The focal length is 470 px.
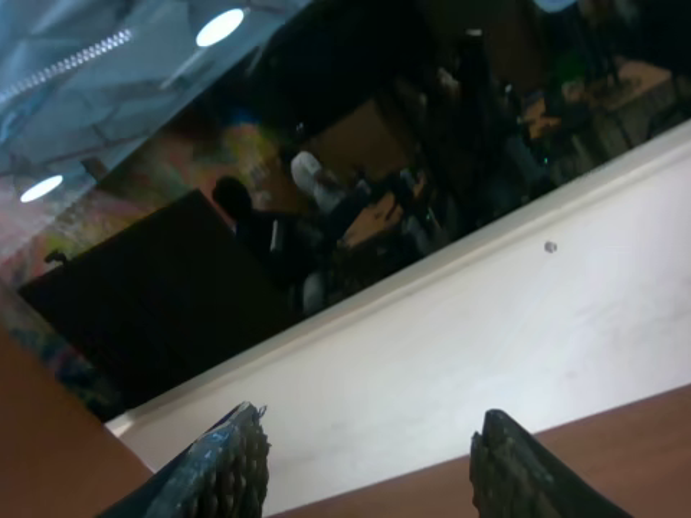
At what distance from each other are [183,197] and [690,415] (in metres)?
0.97

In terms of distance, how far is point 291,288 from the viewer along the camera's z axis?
954 millimetres

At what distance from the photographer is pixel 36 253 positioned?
3.673ft

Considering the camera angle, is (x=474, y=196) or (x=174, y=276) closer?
(x=474, y=196)

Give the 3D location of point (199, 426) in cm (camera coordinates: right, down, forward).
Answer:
(-32.3, 37.2, 105.5)

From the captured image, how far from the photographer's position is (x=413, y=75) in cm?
73.1

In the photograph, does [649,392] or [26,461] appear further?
[26,461]

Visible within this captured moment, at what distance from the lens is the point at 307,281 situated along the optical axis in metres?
0.93

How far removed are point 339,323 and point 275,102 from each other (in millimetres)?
409

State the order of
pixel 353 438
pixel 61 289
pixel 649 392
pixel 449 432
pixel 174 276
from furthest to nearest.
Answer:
pixel 61 289 > pixel 174 276 > pixel 353 438 > pixel 449 432 > pixel 649 392

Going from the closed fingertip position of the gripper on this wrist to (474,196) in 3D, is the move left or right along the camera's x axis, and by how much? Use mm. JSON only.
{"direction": "right", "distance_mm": 206}

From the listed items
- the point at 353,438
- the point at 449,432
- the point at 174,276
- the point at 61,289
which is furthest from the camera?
the point at 61,289

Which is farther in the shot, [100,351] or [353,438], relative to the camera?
[100,351]

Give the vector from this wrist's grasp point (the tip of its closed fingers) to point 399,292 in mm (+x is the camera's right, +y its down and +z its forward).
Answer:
(87, 23, 700)

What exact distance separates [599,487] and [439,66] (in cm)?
68.6

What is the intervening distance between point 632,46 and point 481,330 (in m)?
0.47

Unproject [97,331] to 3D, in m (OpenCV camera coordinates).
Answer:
(-0.589, 0.173, 1.142)

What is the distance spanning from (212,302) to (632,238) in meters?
0.81

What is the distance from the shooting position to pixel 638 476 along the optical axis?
0.66 metres

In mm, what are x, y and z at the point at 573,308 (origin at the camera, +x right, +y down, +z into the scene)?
(365, 79, 724)

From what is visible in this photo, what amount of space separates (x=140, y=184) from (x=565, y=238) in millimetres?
814

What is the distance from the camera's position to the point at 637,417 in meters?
0.74

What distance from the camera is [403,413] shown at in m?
0.90

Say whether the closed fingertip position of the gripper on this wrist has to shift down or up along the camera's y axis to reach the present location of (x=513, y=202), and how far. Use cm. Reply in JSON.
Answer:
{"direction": "up", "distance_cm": 12.6}

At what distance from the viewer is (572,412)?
31.71 inches

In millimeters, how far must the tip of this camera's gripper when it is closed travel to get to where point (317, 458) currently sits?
996

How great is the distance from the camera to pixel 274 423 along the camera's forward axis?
0.99 meters
